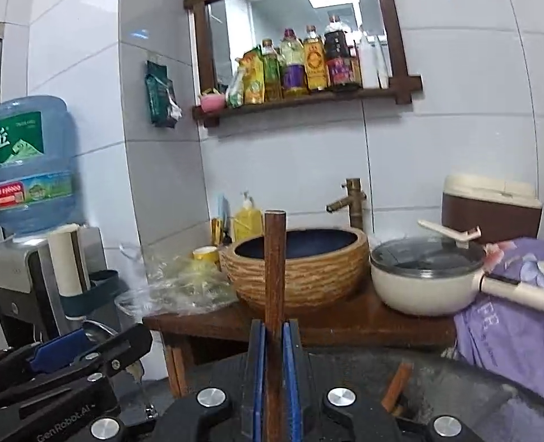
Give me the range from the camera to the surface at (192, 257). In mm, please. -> 1153 mm
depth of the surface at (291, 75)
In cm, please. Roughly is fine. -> 101 cm
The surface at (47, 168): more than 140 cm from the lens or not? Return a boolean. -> false
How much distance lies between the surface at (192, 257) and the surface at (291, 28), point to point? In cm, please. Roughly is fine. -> 87 cm
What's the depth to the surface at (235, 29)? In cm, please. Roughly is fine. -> 114 cm
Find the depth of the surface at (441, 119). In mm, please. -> 976 mm
